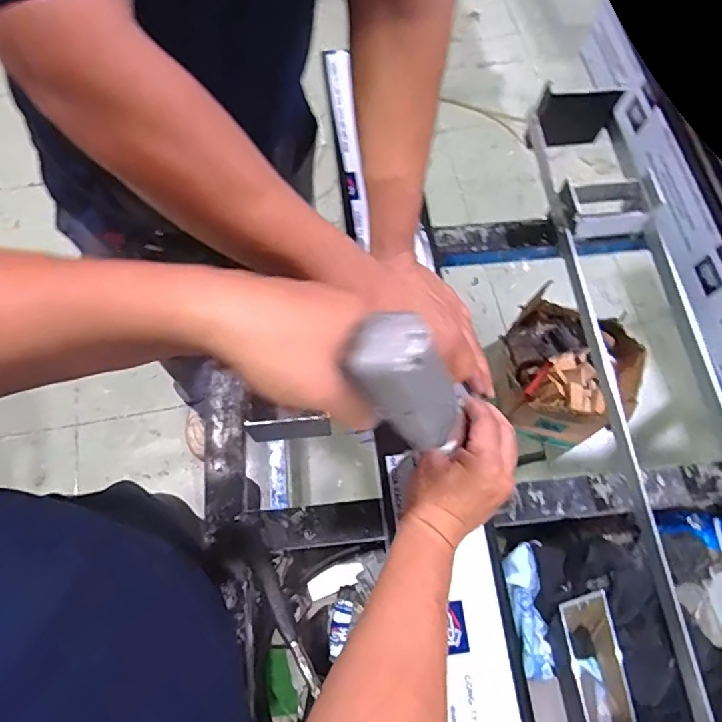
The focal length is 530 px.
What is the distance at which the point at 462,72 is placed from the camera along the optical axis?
6.408ft

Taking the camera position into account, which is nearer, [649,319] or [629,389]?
[629,389]

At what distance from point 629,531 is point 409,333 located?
51.8 cm

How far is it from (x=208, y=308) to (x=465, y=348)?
0.263 metres

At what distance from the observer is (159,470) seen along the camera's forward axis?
1380 mm

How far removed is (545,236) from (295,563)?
1.709ft

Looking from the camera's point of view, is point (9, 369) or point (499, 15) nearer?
point (9, 369)

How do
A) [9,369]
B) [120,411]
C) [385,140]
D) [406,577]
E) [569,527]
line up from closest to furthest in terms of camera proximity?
[9,369]
[406,577]
[385,140]
[569,527]
[120,411]

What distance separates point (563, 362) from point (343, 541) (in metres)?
0.939

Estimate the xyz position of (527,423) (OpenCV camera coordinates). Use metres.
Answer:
(0.422, 0.158, 1.342)

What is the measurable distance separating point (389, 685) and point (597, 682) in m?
0.362

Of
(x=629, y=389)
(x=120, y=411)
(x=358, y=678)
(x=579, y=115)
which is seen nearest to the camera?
(x=358, y=678)

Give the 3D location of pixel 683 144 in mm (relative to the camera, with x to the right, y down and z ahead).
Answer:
(397, -266, 650)

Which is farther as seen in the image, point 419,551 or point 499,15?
point 499,15

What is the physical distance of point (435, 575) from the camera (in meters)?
0.422

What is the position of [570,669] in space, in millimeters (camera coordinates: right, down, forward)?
(213, 314, 537)

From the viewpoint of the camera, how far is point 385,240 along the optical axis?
0.531m

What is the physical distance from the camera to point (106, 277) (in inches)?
10.67

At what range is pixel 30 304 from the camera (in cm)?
26.2

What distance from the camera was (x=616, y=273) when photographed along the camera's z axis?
171.9cm

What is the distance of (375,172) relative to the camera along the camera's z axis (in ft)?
1.700

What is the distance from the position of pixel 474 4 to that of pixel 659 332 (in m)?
1.508

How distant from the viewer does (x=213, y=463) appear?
58.2cm
